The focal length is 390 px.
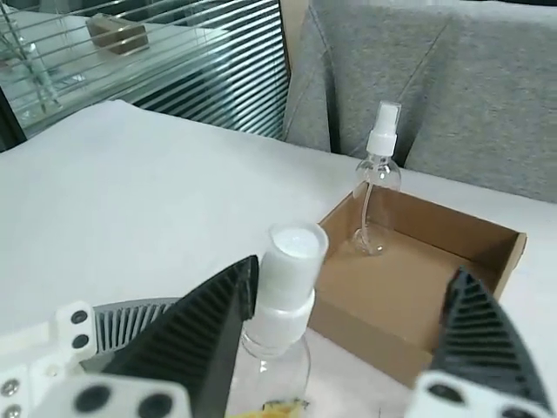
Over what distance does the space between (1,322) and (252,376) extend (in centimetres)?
35.0

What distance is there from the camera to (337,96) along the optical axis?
572 mm

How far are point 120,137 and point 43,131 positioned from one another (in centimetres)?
14.5

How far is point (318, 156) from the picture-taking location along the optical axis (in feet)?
1.95

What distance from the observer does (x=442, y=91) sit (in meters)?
0.48

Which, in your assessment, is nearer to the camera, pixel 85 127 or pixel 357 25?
pixel 357 25

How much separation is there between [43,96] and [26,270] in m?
0.46

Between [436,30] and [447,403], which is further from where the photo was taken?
[436,30]

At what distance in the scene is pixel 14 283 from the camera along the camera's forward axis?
1.380 feet

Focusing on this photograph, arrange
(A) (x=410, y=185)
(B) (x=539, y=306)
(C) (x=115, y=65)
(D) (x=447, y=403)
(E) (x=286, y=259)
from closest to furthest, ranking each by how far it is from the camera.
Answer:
(D) (x=447, y=403) → (E) (x=286, y=259) → (B) (x=539, y=306) → (A) (x=410, y=185) → (C) (x=115, y=65)

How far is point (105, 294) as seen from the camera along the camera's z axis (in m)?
0.40

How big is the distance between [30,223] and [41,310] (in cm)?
15.6

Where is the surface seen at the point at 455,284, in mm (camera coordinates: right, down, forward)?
(47, 21, 111)

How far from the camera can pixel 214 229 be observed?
0.47m

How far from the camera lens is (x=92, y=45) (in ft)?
2.74

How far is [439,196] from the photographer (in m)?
0.52

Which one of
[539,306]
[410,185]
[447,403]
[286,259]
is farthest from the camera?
[410,185]

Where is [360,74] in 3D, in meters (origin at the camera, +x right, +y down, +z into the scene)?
(0.100, -0.182, 0.532)

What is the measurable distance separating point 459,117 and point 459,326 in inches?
17.97

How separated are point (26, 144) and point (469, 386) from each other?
0.75 m

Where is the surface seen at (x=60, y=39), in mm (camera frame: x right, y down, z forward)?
(-446, -334, 774)

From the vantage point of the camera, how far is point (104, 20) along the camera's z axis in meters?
0.84

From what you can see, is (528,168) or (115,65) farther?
(115,65)
